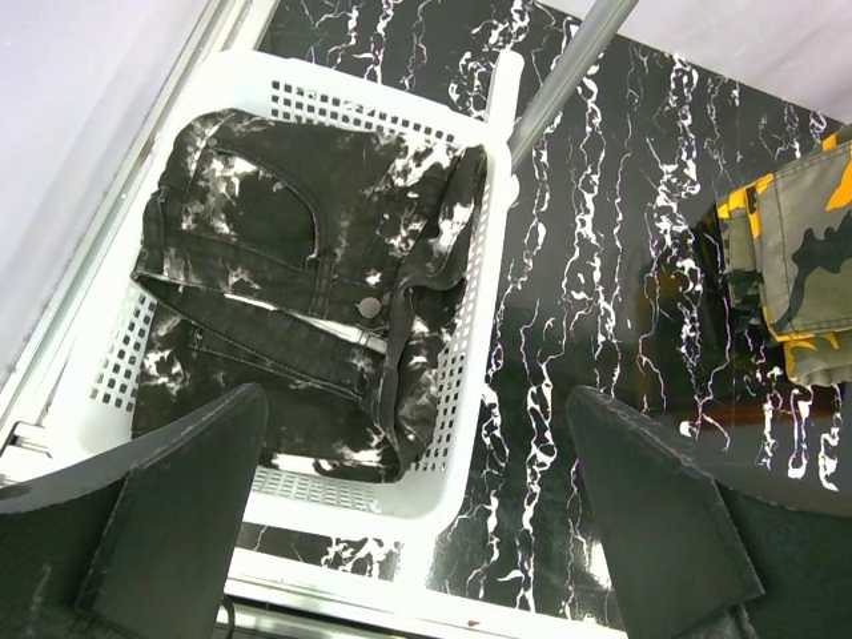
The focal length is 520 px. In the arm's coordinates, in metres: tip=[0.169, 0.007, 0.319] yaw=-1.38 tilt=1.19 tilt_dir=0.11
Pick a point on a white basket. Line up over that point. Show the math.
White basket: pixel (87, 422)
Where the gripper would land: (346, 456)
Offset right in the image ≈ -0.169 m
Offset up in the image ≈ 0.012 m
Image right, in the arm's axes = (cos(yaw), sin(yaw)) = (cos(-1.38), sin(-1.38)) = (0.190, -0.982)
Image up, in the arm's axes = (-sin(yaw), cos(yaw)) = (0.982, 0.190)
Move = offset right × image right + offset up × image up = -0.169 × (0.190, -0.982) + 0.012 × (0.982, 0.190) = (-0.020, 0.168) m
Target = tip + move = (0.169, 0.007) + (-0.020, 0.168) = (0.149, 0.175) m
Length of the move = √((-0.020)² + 0.168²) = 0.169 m
Lined up to begin with (within 0.02 m)? 0.169 ≥ 0.02, so no
